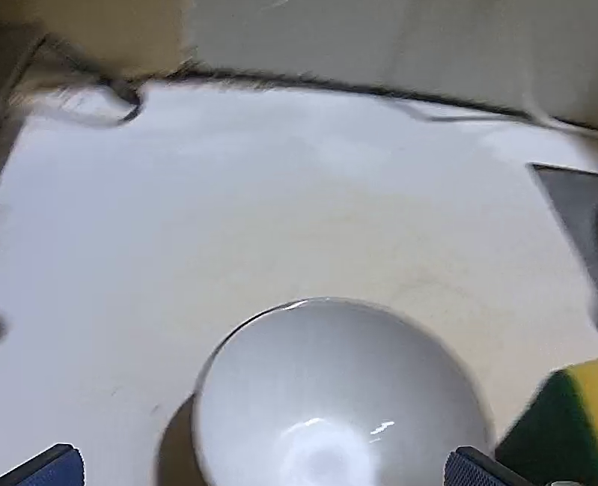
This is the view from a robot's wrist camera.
the surface at column 314, row 475 depth from viewpoint:
23.3 centimeters
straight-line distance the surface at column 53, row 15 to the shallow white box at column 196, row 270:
shallow white box not found
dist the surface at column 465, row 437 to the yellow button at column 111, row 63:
not in this picture
camera-to-surface at column 245, row 33 distance:
42.3 centimeters
round white ceramic bowl (x, y):
column 338, row 437
